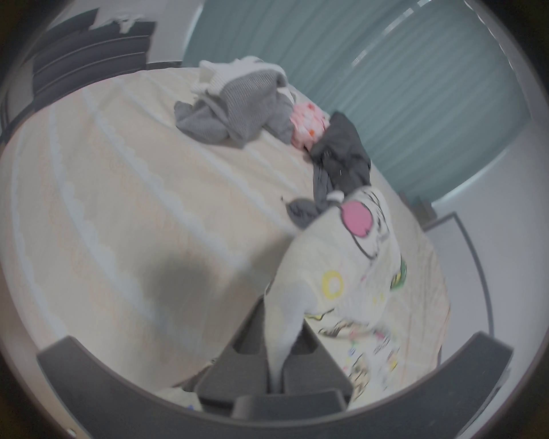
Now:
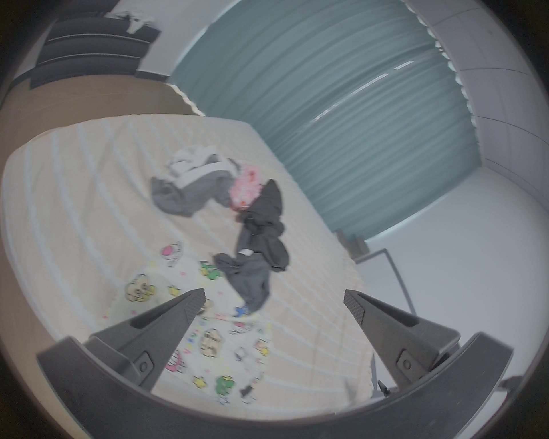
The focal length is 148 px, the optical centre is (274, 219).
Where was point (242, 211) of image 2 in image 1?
[313, 145]
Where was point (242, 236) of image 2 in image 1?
[320, 179]
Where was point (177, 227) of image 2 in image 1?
[221, 159]
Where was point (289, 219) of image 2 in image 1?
hidden
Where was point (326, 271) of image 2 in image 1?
[404, 236]
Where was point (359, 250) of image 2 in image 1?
[426, 214]
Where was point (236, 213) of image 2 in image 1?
[302, 153]
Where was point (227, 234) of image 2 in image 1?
[298, 176]
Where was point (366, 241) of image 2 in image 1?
[432, 204]
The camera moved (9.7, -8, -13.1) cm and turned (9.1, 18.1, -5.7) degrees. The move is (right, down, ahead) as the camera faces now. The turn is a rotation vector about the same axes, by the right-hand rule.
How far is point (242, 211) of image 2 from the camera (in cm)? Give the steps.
In image 1: (313, 145)
Lens distortion: too large to triangulate
Depth by eye: about 46.0 cm
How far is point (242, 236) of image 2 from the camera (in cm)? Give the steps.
In image 1: (320, 179)
Lens distortion: small
With the camera's turn undone = (320, 179) rotated by (-9.1, -18.1, 5.7) degrees = (274, 207)
Parallax in x = 274 - 242 = 32 px
Pixels from centre = 274 - 274 = 0 px
Depth = (focal length * move right - pixels from centre * move ahead) / parallax = (148 * 9.7 - 0 * (-13.1)) / 32 = (1435.6 - 0) / 32 = 1435.6 / 32 = 44.9 cm
